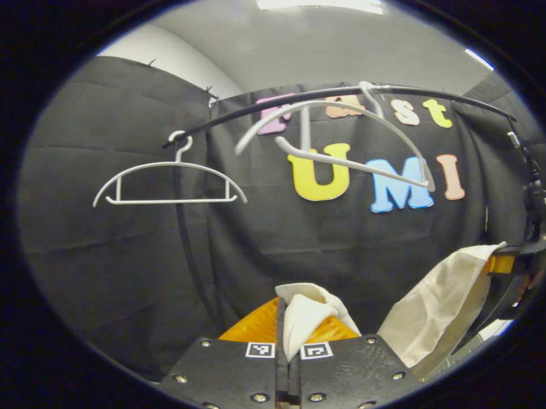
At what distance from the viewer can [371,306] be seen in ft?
2.267

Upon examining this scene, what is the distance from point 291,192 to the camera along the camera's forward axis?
93.2cm

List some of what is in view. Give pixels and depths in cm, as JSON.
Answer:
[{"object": "dark rail", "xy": [320, 94], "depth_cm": 27.9}]

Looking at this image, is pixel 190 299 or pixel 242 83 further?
pixel 242 83

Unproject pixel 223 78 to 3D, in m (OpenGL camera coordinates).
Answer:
(-0.825, 2.235, -2.102)

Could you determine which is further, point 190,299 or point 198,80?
point 198,80

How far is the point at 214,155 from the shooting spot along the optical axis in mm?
1117

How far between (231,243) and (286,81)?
113.47 inches

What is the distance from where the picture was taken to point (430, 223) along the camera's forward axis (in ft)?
2.024

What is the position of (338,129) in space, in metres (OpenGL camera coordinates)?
(0.371, 0.493, -0.919)

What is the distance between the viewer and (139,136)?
2.165 ft

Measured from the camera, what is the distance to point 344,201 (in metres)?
0.835

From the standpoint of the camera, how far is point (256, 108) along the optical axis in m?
0.323

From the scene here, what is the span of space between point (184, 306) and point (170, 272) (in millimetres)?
210

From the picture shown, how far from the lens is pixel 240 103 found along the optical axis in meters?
1.178

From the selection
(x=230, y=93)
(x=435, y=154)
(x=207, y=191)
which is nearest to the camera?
(x=435, y=154)

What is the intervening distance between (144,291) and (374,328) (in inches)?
46.21

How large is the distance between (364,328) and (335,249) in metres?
0.587
